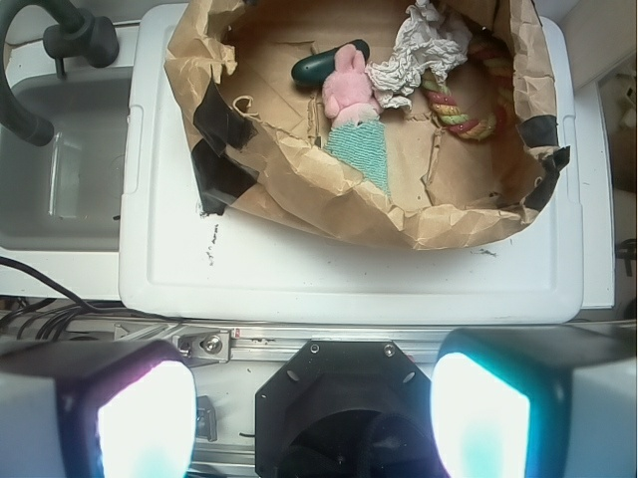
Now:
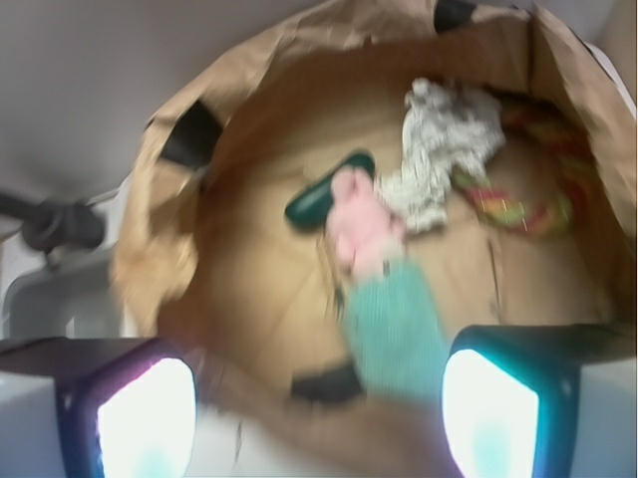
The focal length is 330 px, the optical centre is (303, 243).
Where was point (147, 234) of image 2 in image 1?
[203, 32]
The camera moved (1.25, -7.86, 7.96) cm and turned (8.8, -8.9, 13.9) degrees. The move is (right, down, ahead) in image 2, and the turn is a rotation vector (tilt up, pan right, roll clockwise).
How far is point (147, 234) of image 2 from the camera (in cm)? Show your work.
In image 1: (203, 32)
Lens distortion: too large to triangulate
Depth ≈ 14.0 cm
